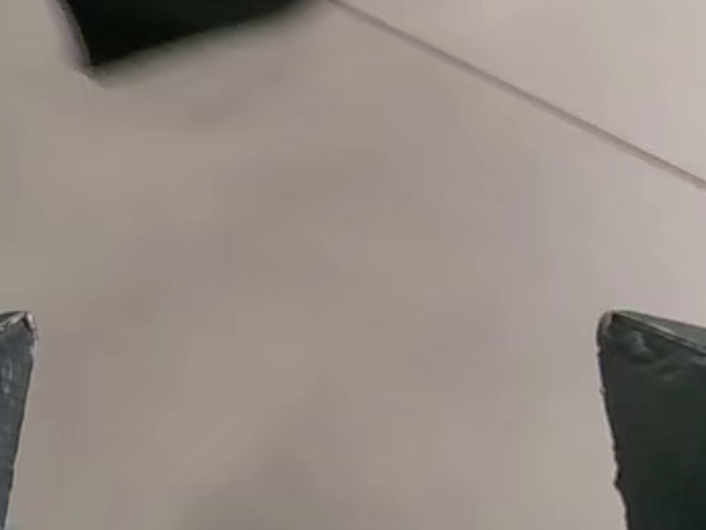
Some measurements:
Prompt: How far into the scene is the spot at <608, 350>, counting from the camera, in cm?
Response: 10 cm.

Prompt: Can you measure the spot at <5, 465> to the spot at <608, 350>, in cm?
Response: 7 cm.

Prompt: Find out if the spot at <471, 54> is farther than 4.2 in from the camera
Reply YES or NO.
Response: YES.

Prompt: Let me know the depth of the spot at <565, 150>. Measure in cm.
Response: 21 cm.

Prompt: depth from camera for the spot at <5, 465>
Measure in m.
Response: 0.09 m.

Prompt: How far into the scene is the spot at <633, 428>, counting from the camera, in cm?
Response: 10 cm.

